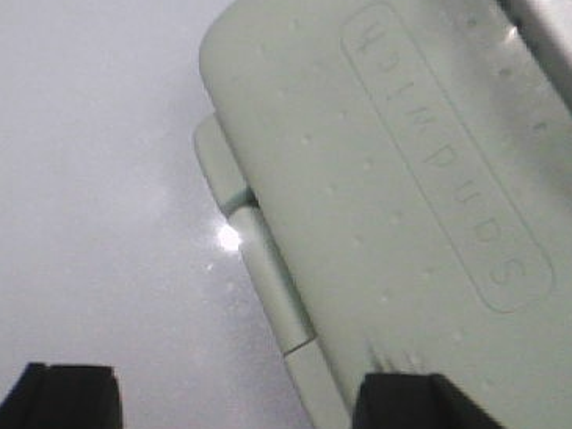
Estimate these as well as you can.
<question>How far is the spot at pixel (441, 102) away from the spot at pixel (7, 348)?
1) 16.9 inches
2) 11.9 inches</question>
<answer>2</answer>
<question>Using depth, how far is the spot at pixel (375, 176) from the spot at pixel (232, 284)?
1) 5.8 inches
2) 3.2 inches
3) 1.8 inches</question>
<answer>1</answer>
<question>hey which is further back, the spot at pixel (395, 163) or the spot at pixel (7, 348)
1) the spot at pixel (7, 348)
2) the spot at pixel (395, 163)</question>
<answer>1</answer>
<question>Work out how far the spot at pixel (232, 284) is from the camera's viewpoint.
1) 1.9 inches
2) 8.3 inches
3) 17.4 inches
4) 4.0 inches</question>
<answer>3</answer>
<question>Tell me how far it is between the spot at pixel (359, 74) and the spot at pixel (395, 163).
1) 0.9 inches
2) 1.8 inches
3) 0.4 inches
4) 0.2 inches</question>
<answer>2</answer>
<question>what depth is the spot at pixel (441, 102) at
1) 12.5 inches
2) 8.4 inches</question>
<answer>1</answer>
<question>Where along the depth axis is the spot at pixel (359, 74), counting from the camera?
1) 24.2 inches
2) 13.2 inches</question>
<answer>2</answer>
